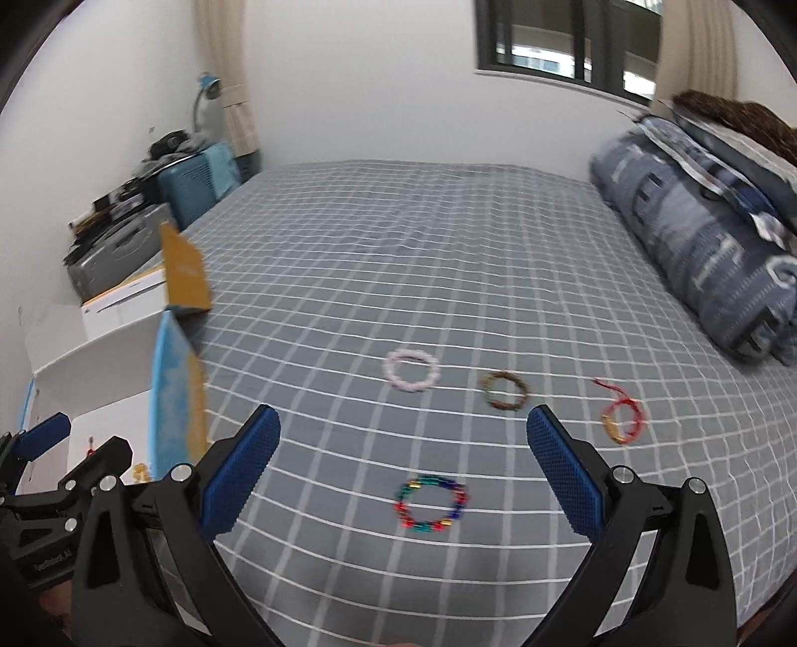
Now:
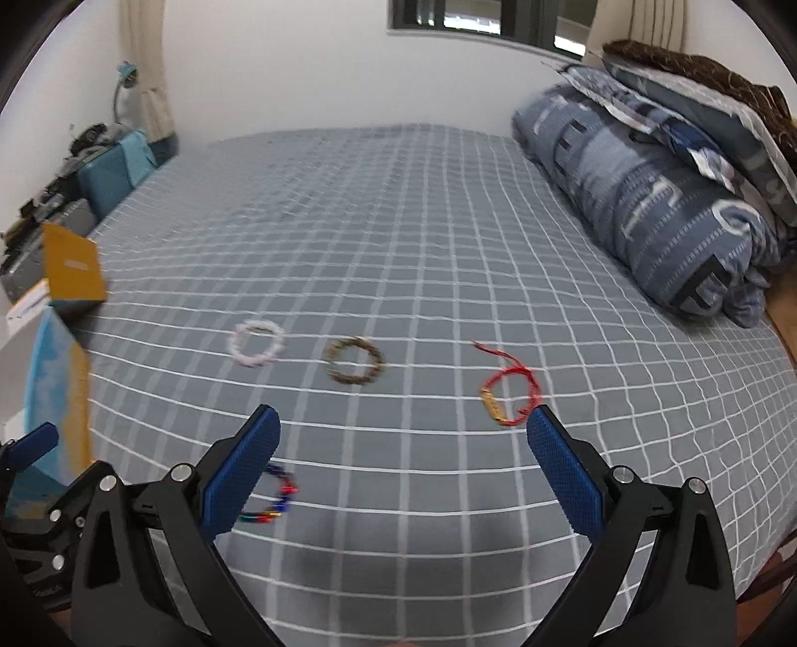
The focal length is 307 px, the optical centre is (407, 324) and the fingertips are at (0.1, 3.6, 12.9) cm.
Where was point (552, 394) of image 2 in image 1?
[650, 420]
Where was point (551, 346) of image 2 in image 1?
[646, 382]
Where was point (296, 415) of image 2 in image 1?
[464, 436]
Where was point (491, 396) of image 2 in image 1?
[610, 421]
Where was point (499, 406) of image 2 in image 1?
[615, 429]
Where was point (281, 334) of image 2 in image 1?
[435, 364]
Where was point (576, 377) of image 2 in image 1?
[665, 407]
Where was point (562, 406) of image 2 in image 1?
[657, 430]
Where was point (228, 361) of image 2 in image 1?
[385, 385]
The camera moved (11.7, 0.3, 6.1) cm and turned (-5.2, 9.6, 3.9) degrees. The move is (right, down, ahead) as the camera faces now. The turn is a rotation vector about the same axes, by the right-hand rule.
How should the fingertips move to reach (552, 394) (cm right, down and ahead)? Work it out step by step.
Same point in image 1: (650, 420)
Lens distortion: too large to triangulate
Depth: about 28.7 cm
Right of the camera: about 15.1 cm
Down from the camera: about 7.3 cm
From the fingertips = (right, down, depth) - fingertips = (15.1, 7.3, 28.7) - (0.1, 3.6, 12.9) = (15.0, 3.7, 15.8) cm
Between the fingers? no
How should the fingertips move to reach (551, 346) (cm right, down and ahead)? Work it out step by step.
Same point in image 1: (646, 382)
Lens distortion: too large to triangulate
Depth: about 33.4 cm
Right of the camera: about 17.1 cm
Down from the camera: about 2.7 cm
From the fingertips = (right, down, depth) - fingertips = (17.1, 2.7, 33.4) - (0.1, 3.6, 12.9) = (17.0, -0.9, 20.5) cm
Between the fingers? no
